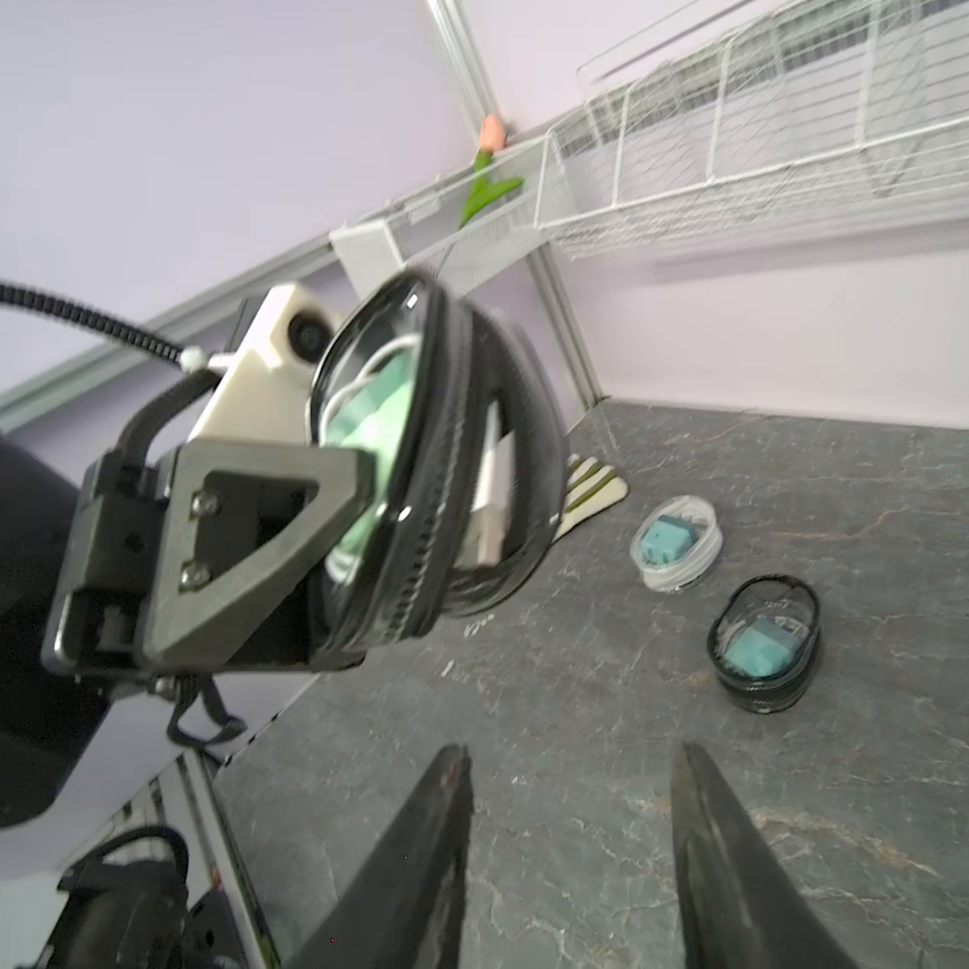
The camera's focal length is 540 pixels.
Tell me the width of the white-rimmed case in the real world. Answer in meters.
~0.094 meters
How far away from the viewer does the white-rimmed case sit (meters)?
~0.544 meters
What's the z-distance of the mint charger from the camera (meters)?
~0.150 meters
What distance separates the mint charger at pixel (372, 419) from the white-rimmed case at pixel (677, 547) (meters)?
~0.435 meters
